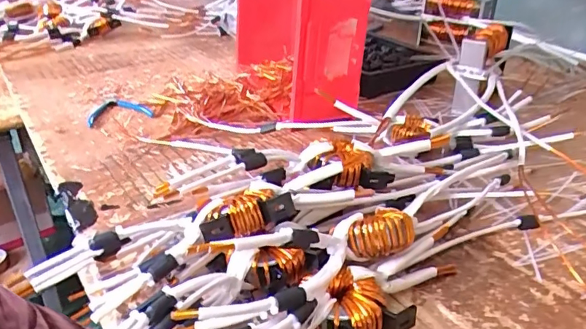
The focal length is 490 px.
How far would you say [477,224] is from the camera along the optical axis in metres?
0.654

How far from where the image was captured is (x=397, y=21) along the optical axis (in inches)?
52.77

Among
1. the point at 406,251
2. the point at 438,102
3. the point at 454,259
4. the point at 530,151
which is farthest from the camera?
the point at 438,102

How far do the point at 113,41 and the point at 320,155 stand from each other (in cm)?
95.2

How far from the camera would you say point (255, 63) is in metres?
1.112

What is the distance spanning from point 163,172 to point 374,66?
1.688 feet

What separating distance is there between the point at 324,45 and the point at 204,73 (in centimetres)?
41.9

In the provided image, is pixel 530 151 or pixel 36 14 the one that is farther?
pixel 36 14

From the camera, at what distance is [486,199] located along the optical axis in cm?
68.8

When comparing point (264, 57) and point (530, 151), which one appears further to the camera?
point (264, 57)

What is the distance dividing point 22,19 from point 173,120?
813mm

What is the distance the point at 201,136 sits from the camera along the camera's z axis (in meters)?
0.869

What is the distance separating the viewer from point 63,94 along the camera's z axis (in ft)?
3.392

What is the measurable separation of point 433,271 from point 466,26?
3.152 ft

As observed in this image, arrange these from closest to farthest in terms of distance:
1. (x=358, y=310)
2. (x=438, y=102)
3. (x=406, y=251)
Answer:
(x=358, y=310), (x=406, y=251), (x=438, y=102)

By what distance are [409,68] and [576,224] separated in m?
0.483

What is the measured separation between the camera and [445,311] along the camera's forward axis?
0.524m

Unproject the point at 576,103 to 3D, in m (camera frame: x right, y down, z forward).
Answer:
(0.605, -0.130, 1.040)

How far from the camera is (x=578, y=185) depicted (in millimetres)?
752

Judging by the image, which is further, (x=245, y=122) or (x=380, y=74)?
(x=380, y=74)

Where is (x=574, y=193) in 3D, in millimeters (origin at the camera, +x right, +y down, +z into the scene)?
(423, 44, 733)

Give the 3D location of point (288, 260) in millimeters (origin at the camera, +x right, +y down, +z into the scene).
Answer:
(-5, 101, 513)

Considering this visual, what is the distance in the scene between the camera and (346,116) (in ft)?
2.636
